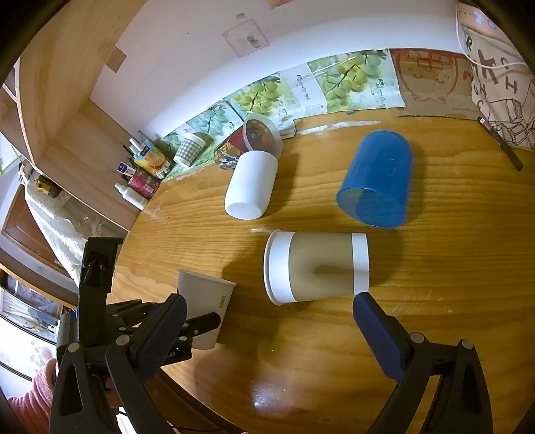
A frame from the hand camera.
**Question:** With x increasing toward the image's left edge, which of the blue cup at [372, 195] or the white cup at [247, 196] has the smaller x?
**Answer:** the blue cup

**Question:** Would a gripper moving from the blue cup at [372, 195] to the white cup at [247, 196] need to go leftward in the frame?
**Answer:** yes

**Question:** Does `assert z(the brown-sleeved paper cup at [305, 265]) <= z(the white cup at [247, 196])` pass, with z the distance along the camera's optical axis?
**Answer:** yes

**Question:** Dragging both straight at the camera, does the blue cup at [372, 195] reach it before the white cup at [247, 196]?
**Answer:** yes

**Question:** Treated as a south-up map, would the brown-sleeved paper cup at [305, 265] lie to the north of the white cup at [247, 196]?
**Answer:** yes

